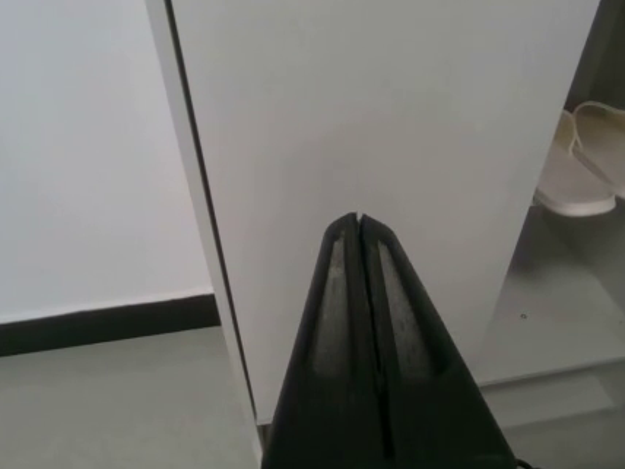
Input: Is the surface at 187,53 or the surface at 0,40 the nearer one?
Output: The surface at 187,53
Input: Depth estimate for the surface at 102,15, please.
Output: 0.498 m
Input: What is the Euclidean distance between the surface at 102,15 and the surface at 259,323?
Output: 0.359 m
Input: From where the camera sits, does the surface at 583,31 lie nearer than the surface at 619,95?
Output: Yes
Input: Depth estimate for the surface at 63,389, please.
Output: 0.719 m
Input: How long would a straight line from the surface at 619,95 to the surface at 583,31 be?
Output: 0.388 m
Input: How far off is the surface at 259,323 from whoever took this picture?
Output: 0.388 m
